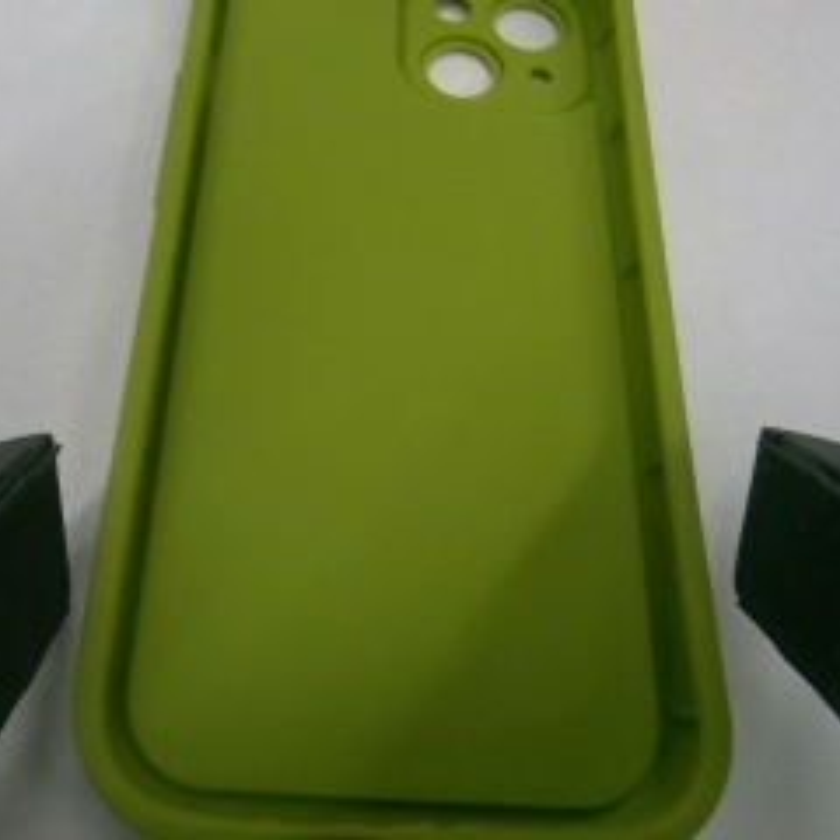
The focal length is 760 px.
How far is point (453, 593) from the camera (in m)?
0.102
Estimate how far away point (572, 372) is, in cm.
11.4
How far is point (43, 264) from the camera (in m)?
0.122
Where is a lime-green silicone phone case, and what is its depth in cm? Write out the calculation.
Pixel: (400, 652)
Opposite edges: (124, 418), (680, 418)
Apparent size = 680 - 124 = 556 px
Physical size ≈ 7.5 cm
Distance = focal length * physical size / apparent size = 760 * 7.5 / 556 = 10.3 cm
